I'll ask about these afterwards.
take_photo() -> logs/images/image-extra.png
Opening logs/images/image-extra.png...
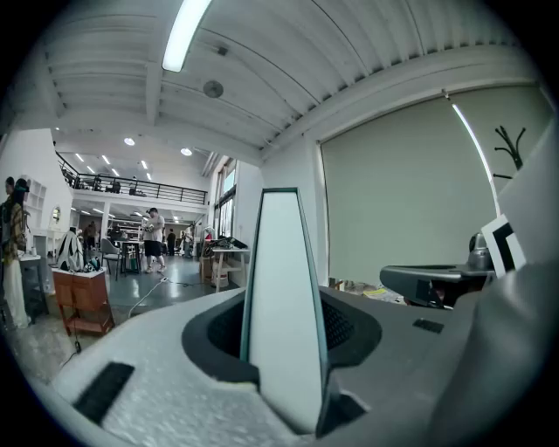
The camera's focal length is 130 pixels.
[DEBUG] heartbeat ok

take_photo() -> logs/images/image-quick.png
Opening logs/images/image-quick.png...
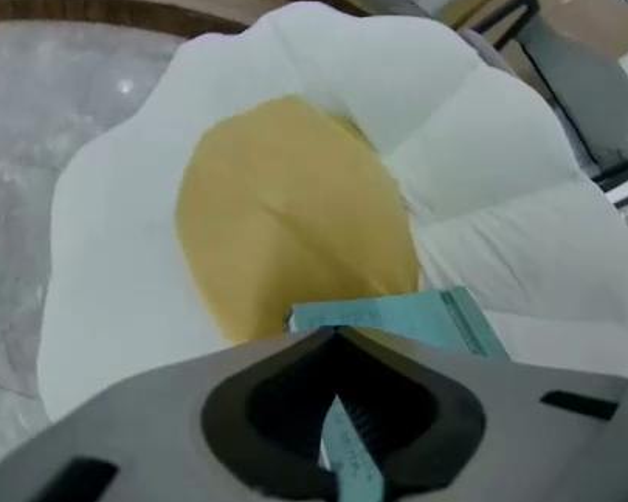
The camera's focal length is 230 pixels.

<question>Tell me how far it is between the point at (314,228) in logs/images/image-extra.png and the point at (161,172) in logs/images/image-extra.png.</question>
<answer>6.73 meters</answer>
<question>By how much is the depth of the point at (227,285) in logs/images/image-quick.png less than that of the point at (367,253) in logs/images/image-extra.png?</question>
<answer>0.96 meters</answer>
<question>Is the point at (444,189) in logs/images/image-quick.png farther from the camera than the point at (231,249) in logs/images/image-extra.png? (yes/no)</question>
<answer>no</answer>
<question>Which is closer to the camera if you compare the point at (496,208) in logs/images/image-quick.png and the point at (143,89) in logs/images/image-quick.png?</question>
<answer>the point at (496,208) in logs/images/image-quick.png</answer>
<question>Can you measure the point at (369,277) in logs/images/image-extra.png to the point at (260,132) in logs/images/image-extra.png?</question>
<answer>2.46 meters</answer>
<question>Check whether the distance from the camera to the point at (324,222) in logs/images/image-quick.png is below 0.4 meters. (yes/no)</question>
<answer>yes</answer>
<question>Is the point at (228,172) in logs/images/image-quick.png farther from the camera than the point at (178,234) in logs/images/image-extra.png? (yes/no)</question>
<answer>no</answer>
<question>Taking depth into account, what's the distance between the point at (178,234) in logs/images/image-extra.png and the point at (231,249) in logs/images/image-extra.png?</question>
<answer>4.97 meters</answer>
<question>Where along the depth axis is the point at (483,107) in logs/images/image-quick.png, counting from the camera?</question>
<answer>0.28 meters</answer>
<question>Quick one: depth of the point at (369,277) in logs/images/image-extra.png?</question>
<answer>1.14 meters</answer>
